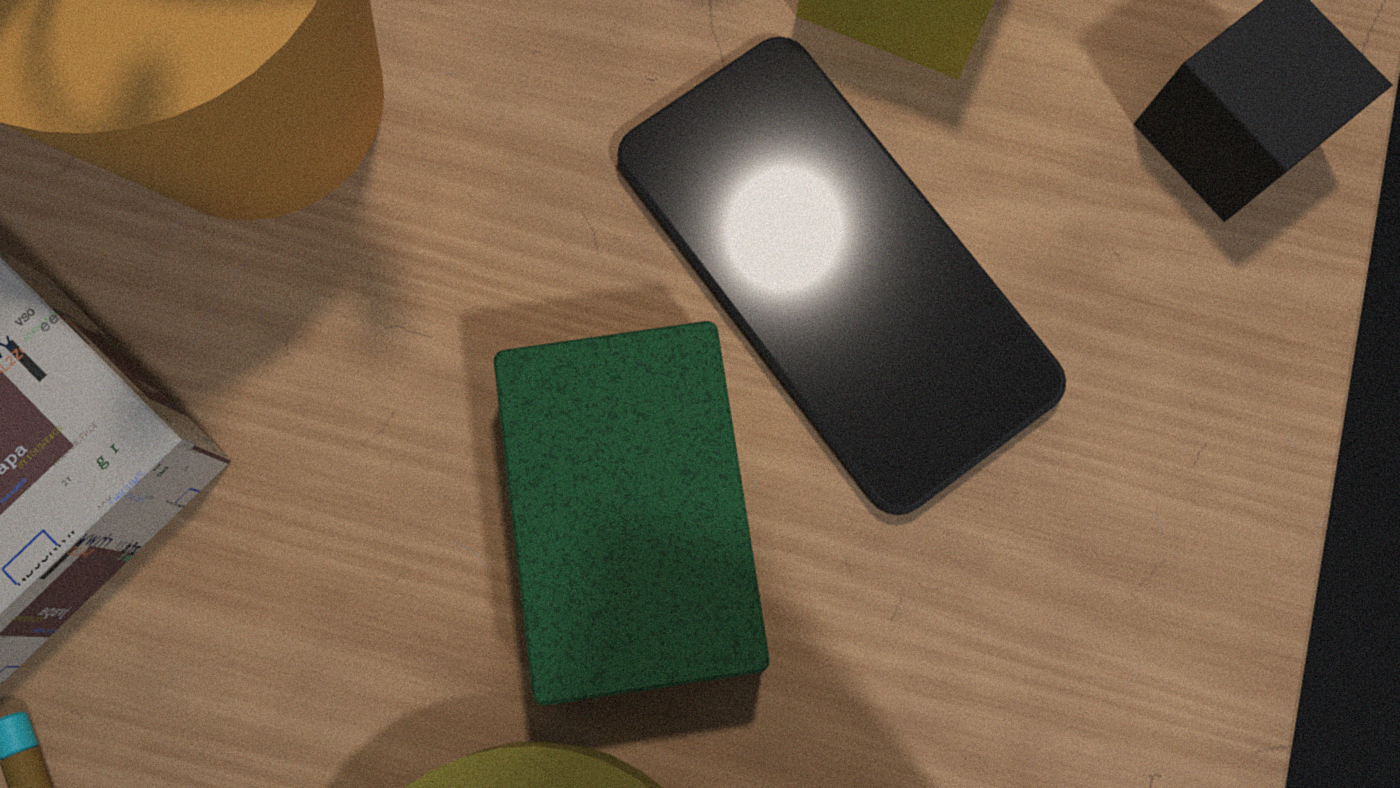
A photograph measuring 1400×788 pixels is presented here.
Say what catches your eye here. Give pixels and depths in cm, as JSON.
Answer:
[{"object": "sponge", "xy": [628, 514], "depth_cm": 33.7}]

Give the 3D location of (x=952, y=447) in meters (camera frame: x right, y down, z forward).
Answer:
(0.075, 0.016, 0.365)

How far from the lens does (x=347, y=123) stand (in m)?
0.36

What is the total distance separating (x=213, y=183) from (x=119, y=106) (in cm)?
5.6

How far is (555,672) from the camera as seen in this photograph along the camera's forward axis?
32.8 cm

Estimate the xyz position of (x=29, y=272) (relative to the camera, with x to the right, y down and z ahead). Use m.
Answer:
(-0.197, -0.036, 0.363)

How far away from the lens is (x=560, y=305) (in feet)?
1.25

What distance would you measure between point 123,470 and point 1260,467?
1.071ft

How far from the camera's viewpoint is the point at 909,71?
39.9 centimetres

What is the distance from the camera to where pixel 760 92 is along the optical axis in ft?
1.27

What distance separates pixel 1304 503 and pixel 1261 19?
0.469 ft

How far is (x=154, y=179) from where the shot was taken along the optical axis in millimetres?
330

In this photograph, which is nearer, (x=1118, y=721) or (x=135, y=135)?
(x=135, y=135)

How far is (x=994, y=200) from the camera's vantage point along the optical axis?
15.34 inches

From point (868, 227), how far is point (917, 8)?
0.218 ft

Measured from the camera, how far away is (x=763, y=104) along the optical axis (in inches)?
15.25

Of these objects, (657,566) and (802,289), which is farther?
(802,289)

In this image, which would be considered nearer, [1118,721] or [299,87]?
[299,87]
